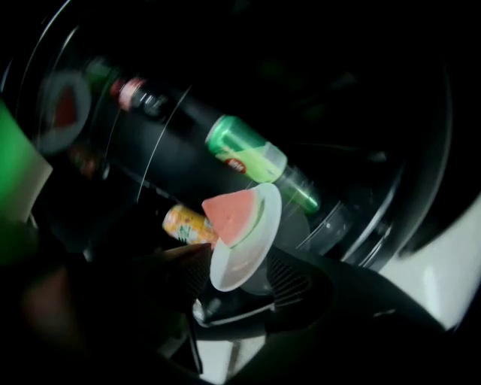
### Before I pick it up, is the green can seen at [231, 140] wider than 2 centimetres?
Yes.

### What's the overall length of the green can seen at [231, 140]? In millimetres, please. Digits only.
108

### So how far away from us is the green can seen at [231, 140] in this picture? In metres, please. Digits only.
0.128

